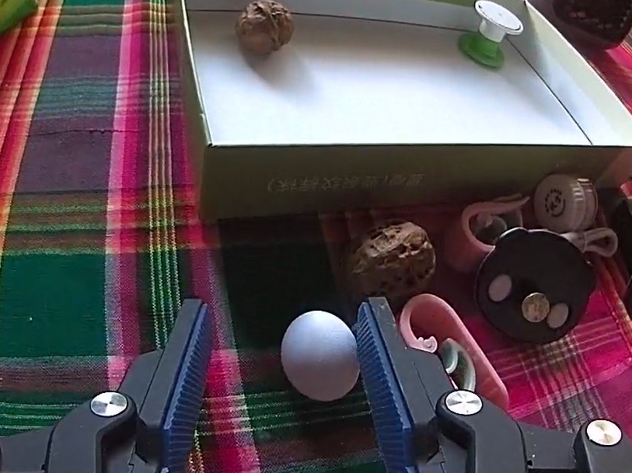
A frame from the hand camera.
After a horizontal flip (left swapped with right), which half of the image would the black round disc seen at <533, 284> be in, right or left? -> Left.
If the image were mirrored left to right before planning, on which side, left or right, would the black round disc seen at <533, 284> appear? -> Left.
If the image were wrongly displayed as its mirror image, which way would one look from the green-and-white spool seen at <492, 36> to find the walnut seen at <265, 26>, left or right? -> Right.
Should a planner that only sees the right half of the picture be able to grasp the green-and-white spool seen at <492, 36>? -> Yes.
